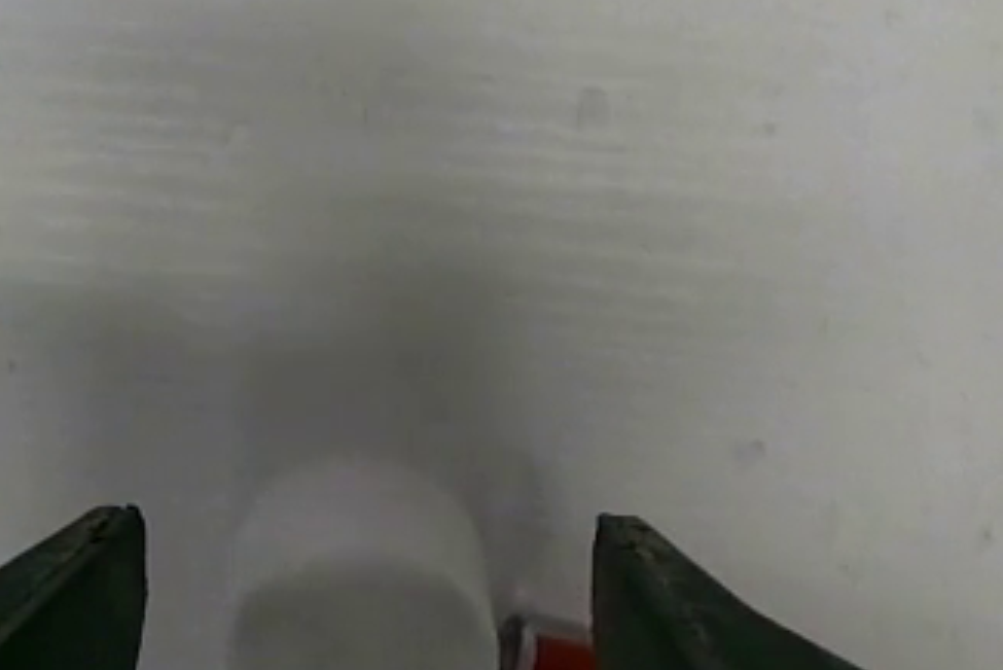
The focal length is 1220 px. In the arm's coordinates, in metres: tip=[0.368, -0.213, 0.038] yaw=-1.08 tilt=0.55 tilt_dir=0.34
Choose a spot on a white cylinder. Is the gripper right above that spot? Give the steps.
White cylinder: pixel (362, 646)
Where the gripper would land: (354, 464)
Error right in the picture ≈ 0.001 m
Error up in the picture ≈ -0.029 m
Picture right, in the arm's axes = (cos(yaw), sin(yaw)) = (cos(-1.08), sin(-1.08)) = (0.471, -0.882)
Picture up, in the arm's axes = (-sin(yaw), cos(yaw)) = (0.882, 0.471)
Move = error right × picture right + error up × picture up = 0.001 × (0.471, -0.882) + (-0.029) × (0.882, 0.471) = (-0.025, -0.015) m
New position = tip + move = (0.368, -0.213) + (-0.025, -0.015) = (0.343, -0.228) m
Length of the move = √((-0.025)² + (-0.015)²) = 0.029 m
Lined up (within 0.02 m)? 0.029 ≥ 0.02, so no
